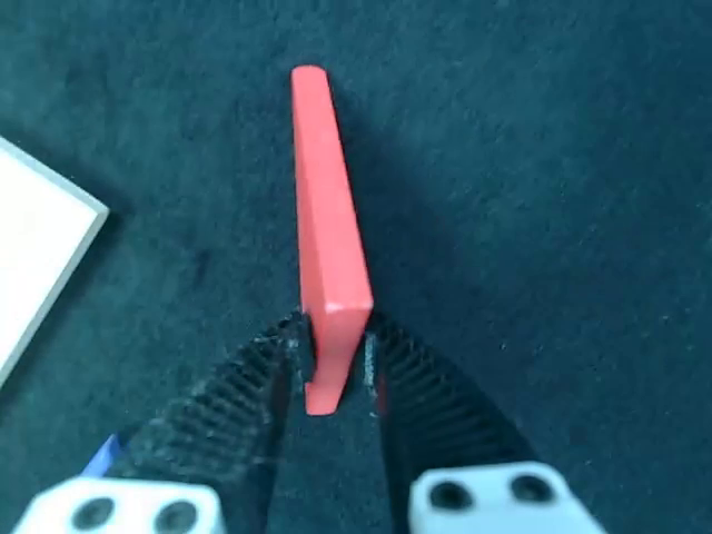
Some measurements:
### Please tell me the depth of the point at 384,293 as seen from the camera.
14.6 centimeters

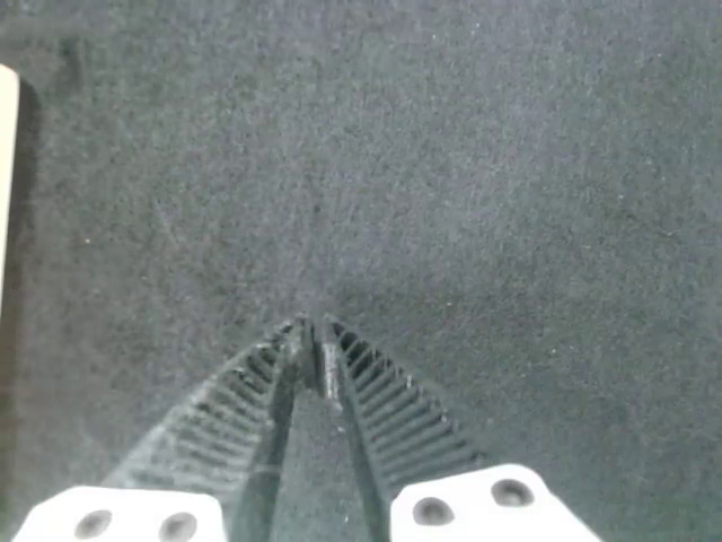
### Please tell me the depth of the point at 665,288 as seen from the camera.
14.4 centimeters

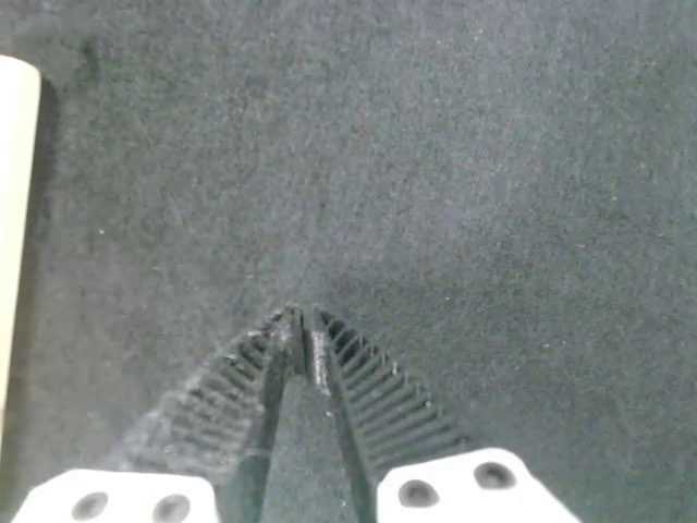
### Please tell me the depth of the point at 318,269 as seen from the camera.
13.8 centimeters

